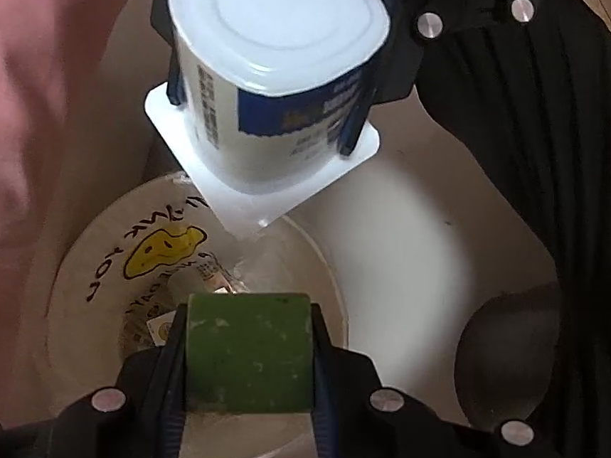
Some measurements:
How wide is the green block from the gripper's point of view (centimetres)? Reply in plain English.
The green block measures 2.9 centimetres across.

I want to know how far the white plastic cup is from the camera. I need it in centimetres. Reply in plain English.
The white plastic cup is at a depth of 8.4 centimetres.

